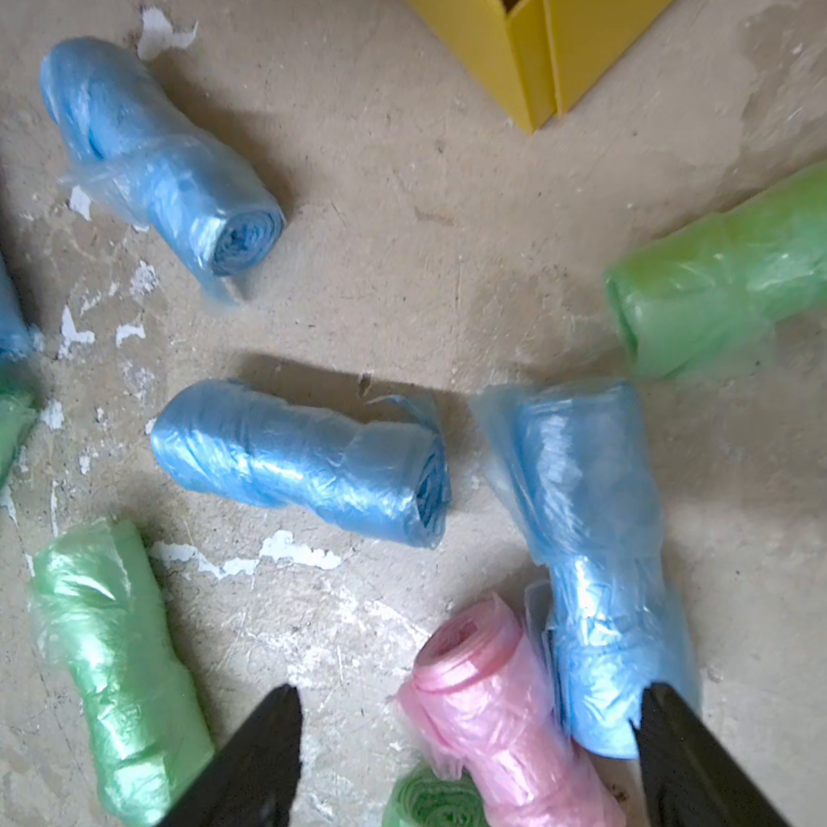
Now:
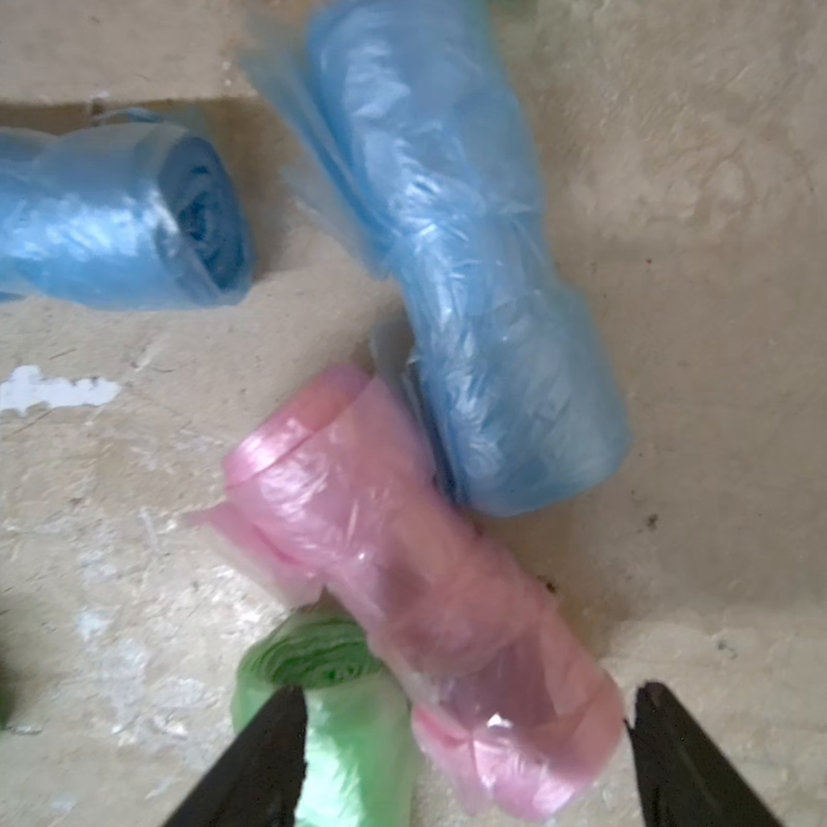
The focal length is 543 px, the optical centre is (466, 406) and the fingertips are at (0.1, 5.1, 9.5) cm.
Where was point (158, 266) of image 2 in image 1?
[399, 528]
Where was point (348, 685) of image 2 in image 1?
out of view
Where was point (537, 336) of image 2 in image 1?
[642, 643]
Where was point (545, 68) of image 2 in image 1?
[677, 419]
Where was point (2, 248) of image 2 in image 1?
[311, 498]
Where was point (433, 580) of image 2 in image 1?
[540, 792]
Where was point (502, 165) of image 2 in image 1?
[637, 528]
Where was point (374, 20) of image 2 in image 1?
[566, 426]
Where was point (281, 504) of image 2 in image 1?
[453, 715]
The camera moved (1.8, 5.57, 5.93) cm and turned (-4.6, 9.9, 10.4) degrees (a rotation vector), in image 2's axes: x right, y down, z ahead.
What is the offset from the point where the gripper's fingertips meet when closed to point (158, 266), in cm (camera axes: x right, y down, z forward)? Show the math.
Same point in image 1: (399, 528)
Lens distortion: small, but non-square pixels can throw off triangulation
Depth: about 10.9 cm
Right of the camera: about -6.2 cm
Down from the camera: about -2.6 cm
From the fingertips = (right, down, depth) - fingertips = (-6.2, -2.6, 10.9) - (0.1, 5.1, 9.5) = (-6.3, -7.7, 1.4) cm
Between the fingers? no
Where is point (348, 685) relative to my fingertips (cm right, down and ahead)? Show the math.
Same point in image 1: out of view, so can't triangulate
Depth: about 12.4 cm
Right of the camera: about -2.7 cm
Down from the camera: about 5.9 cm
From the fingertips = (right, down, depth) - fingertips = (-2.7, 5.9, 12.4) - (0.1, 5.1, 9.5) = (-2.8, 0.8, 2.9) cm
Between the fingers? no
